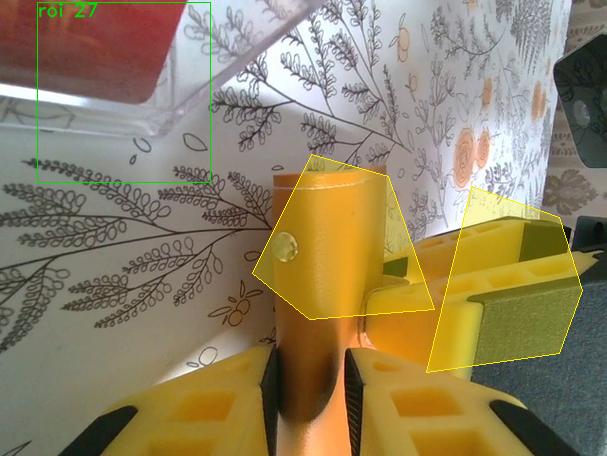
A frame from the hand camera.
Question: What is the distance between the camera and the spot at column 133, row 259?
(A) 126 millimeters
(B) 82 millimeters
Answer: B

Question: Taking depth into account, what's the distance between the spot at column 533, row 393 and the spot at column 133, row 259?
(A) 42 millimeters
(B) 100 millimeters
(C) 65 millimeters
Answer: B

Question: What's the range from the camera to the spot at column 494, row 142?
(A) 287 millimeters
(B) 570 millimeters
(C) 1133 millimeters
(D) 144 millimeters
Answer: A

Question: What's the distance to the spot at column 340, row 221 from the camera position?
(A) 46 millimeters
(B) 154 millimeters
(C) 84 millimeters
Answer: C

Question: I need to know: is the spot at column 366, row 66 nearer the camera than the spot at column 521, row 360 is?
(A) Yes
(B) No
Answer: B

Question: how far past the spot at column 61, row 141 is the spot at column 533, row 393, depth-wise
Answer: 20 millimeters

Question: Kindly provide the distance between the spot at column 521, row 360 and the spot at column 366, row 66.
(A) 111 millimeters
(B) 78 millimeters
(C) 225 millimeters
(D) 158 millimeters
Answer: A

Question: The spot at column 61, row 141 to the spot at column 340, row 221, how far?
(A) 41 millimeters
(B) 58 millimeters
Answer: B

